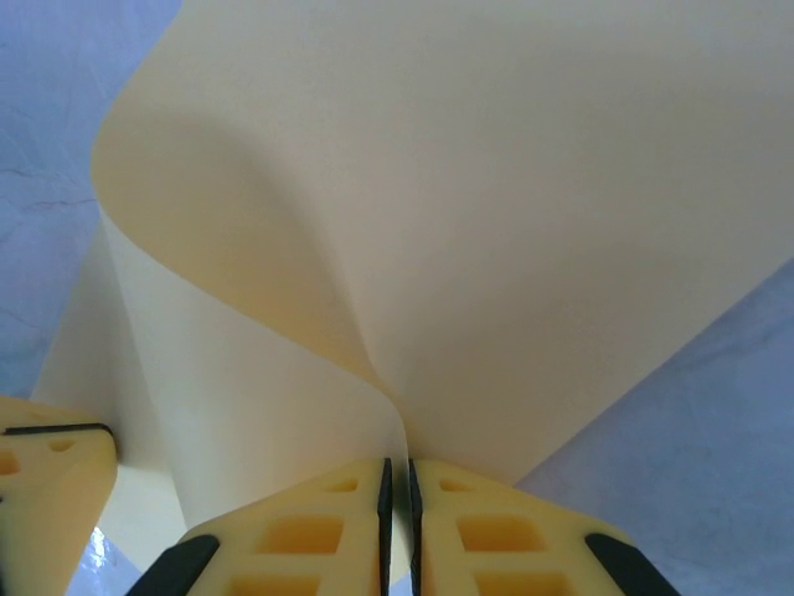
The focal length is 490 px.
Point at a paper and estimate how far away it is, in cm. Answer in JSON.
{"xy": [434, 224], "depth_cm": 7.9}
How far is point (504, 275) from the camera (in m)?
0.077
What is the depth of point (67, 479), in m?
0.097
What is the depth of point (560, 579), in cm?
5.4
